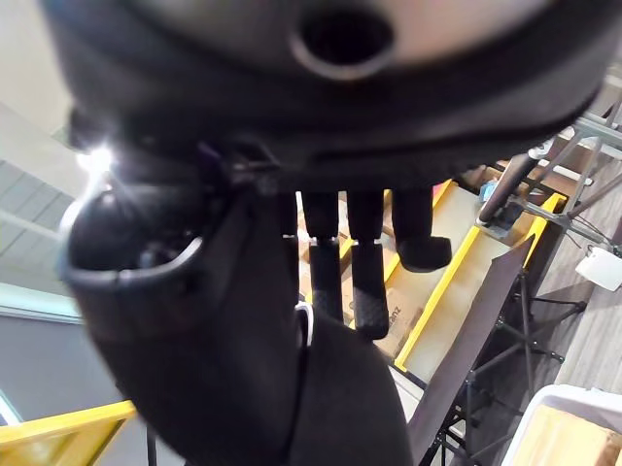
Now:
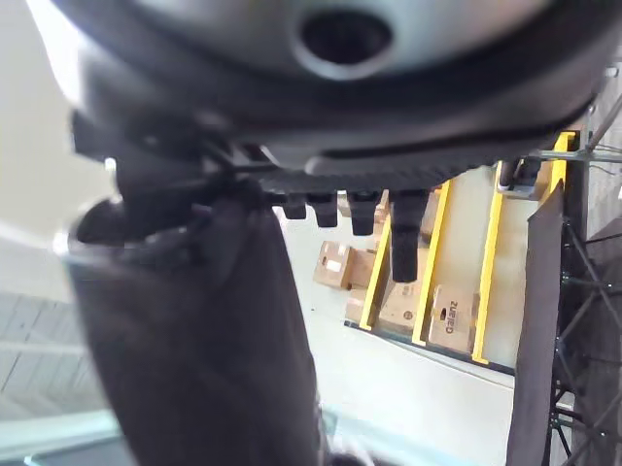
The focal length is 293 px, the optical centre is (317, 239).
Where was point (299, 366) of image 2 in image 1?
moved
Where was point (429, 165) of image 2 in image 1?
on the gripper
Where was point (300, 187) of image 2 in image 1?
on the gripper
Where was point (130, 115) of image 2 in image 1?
on the gripper
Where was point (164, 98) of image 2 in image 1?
on the gripper
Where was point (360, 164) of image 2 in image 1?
on the gripper
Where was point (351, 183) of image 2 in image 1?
on the gripper
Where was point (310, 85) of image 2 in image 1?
on the gripper
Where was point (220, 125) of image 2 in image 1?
on the gripper
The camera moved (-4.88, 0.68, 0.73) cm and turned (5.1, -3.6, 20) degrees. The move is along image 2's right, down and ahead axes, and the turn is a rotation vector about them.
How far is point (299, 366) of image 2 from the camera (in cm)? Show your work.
Same point in image 1: it moved, so can't triangulate
Estimated depth ≈ 7.1 cm
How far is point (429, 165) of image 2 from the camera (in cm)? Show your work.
Same point in image 1: it moves with the camera, so can't triangulate
Estimated depth ≈ 6.1 cm
